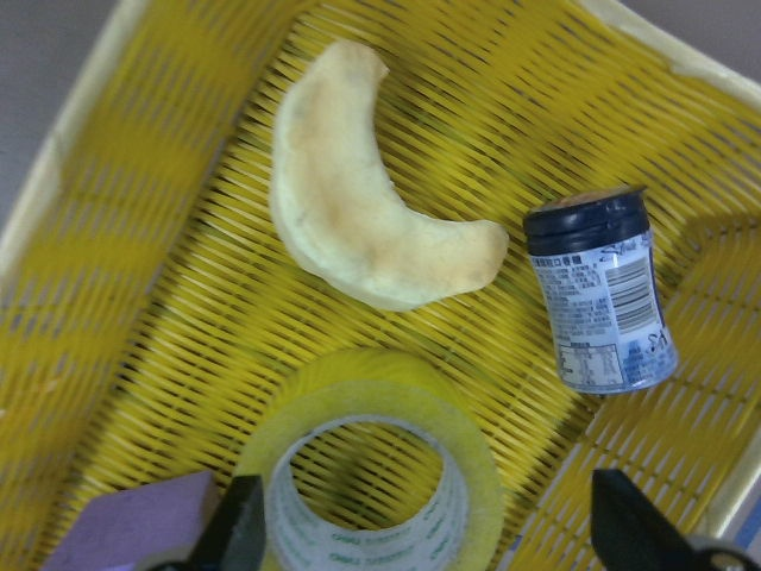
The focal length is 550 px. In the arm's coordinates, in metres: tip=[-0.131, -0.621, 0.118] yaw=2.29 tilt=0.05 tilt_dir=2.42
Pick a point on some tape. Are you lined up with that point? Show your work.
Tape: pixel (358, 386)
Spot straight below the gripper: (408, 425)
Error right in the picture ≈ -0.019 m
Error up in the picture ≈ 0.015 m
Picture right, in the arm's axes = (cos(yaw), sin(yaw)) = (cos(2.29), sin(2.29)) = (-0.659, 0.752)
Picture up, in the arm's axes = (-sin(yaw), cos(yaw)) = (-0.752, -0.659)
Move = error right × picture right + error up × picture up = -0.019 × (-0.659, 0.752) + 0.015 × (-0.752, -0.659) = (0.001, -0.024) m
Goal = tip + move = (-0.131, -0.621) + (0.001, -0.024) = (-0.130, -0.645) m
Length of the move = √(0.001² + (-0.024)²) = 0.024 m
Lined up (within 0.02 m)? 0.024 ≥ 0.02, so no
